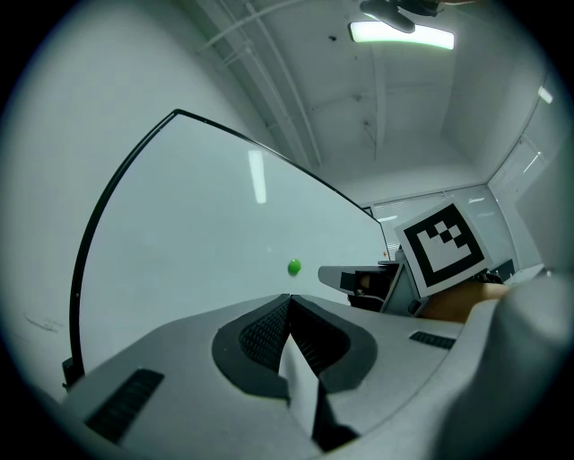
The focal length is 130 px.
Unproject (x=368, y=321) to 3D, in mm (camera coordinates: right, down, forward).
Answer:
(45, 52, 61)

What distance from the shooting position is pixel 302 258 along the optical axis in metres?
0.315

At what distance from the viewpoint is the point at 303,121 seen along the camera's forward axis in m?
1.744

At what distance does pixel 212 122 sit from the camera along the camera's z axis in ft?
0.941

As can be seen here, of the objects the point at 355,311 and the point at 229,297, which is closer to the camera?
the point at 355,311

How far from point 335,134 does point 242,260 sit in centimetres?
261.2

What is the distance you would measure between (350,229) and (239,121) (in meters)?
1.466

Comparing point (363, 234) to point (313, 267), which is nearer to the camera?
point (313, 267)

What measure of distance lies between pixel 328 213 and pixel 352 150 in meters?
2.570

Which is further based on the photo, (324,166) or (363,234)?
(324,166)

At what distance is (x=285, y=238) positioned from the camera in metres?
0.305

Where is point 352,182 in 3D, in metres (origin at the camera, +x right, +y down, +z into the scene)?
(1.090, -0.771, 2.088)

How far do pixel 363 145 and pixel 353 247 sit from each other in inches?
103.28

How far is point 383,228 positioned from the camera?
1.691 meters

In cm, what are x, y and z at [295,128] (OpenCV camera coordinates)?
(11.1, -149.2, 173.6)

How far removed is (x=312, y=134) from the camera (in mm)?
1830

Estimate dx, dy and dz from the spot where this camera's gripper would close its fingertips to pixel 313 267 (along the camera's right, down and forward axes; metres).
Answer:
(0.055, 0.043, 0.216)

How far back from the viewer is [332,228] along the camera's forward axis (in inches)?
17.27

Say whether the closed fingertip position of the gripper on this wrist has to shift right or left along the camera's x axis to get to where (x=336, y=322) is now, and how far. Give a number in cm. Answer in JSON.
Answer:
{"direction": "right", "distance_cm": 1.9}

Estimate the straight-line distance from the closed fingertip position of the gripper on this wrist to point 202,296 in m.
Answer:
0.155

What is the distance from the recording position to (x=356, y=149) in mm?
2236

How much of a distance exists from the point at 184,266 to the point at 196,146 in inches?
10.01

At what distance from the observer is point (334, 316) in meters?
0.070

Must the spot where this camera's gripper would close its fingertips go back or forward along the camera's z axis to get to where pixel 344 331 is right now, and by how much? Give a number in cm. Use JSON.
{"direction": "back", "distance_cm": 5.5}

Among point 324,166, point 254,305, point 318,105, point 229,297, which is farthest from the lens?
point 324,166

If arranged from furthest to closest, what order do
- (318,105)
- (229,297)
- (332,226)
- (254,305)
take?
1. (318,105)
2. (332,226)
3. (229,297)
4. (254,305)

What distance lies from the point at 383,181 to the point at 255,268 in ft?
7.995
